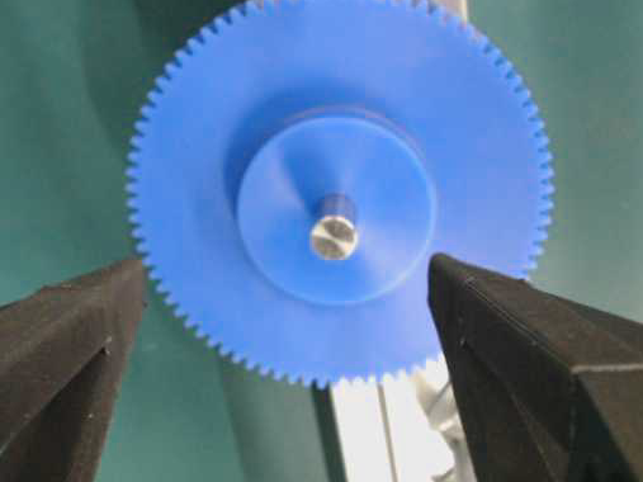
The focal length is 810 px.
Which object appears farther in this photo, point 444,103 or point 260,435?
point 260,435

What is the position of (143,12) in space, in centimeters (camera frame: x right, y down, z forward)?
(-5.7, -7.4, 25.9)

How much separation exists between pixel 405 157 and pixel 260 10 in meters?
0.051

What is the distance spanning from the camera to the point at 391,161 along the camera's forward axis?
0.202m

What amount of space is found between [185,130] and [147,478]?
0.171 m

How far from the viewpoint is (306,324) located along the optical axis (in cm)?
22.6

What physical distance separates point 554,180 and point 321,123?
0.108 m

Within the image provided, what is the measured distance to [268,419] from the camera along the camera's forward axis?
30.9 cm

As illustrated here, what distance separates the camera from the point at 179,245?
0.222m

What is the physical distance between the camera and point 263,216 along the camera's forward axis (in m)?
0.208

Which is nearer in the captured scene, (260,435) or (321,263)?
(321,263)

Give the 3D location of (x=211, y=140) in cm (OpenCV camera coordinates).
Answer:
(-2.9, -2.6, 21.0)

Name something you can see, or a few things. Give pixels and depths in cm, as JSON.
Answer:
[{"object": "shaft", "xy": [331, 237], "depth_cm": 19.2}]

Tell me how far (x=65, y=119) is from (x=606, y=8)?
180 millimetres

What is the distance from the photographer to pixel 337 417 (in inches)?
10.84

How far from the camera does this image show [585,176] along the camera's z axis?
272 millimetres

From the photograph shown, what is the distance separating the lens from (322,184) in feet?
0.670
